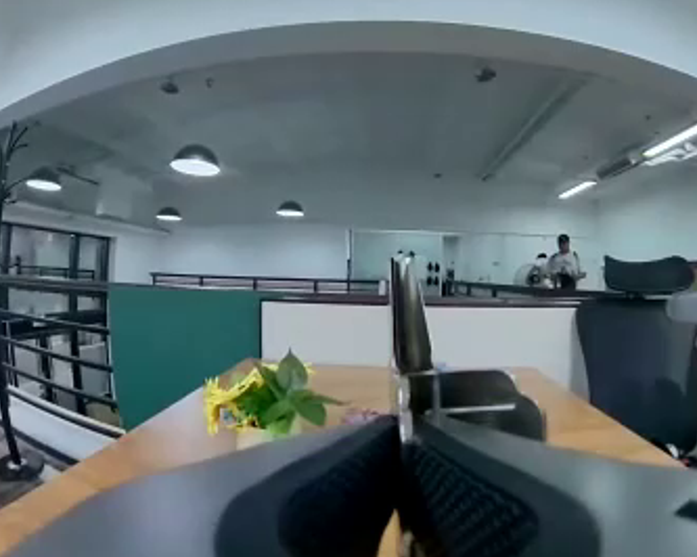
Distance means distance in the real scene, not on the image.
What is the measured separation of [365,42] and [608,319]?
1530mm

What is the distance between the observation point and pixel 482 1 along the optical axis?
3.407 feet

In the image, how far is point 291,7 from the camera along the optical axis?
1.161 meters

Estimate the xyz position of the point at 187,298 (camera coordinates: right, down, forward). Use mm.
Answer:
(-598, 78, 1131)

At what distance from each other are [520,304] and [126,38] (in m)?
2.323

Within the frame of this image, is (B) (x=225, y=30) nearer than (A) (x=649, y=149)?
Yes

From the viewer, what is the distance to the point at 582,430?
20.37 inches

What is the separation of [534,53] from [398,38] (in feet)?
2.136

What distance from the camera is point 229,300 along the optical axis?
1.107 metres

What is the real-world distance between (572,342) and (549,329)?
10.5cm

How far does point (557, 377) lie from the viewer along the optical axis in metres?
0.956

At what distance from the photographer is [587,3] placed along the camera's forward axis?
0.957 metres

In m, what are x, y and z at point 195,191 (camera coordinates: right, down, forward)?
(-2.583, -1.419, 5.005)

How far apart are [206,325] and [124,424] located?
0.635m

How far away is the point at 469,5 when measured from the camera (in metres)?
1.047

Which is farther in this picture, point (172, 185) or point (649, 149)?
point (172, 185)

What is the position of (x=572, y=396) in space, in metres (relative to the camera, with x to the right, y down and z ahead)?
(0.582, 0.326, 0.692)

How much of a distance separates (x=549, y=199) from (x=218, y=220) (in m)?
5.464

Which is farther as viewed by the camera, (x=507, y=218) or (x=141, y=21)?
(x=507, y=218)

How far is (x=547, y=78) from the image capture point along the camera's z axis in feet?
8.404

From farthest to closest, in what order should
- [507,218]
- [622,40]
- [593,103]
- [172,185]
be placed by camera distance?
[172,185] > [507,218] > [593,103] > [622,40]

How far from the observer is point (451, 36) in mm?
1125

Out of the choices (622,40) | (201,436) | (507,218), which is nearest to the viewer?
(201,436)
